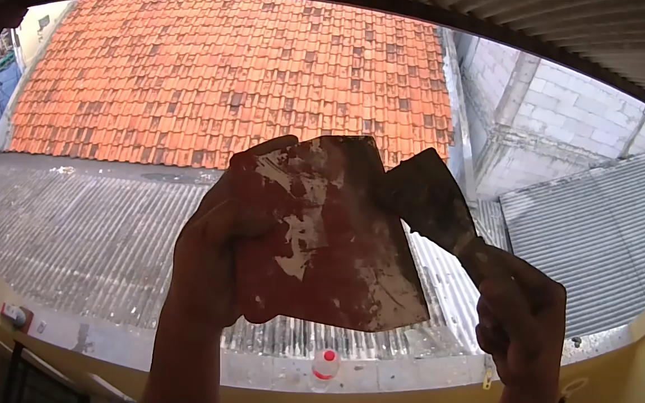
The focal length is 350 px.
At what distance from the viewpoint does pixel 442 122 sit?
4609 mm

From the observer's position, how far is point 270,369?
3.778 feet

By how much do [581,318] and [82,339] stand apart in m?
4.744

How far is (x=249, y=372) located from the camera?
1134 millimetres

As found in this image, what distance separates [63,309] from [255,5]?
196.04 inches

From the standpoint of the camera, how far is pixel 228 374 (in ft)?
3.732

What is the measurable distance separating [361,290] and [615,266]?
15.612 feet

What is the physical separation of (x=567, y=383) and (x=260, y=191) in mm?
2183

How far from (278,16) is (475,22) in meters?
4.599

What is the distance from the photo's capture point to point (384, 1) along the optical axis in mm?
1030

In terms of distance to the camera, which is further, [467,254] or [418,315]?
[467,254]

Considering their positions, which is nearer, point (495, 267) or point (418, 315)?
point (418, 315)

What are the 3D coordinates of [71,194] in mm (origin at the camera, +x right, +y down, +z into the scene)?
(-2858, -48, 3175)

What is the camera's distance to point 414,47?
4850 mm

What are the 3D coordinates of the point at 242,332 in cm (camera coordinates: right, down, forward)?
(-57.2, 91.8, 228.0)

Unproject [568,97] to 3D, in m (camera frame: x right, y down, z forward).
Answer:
(3.210, -1.345, 3.554)

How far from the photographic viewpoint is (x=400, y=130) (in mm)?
4464

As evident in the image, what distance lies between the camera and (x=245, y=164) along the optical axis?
274 mm

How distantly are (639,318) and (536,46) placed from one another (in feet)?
4.988

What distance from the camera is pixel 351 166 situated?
0.971 feet
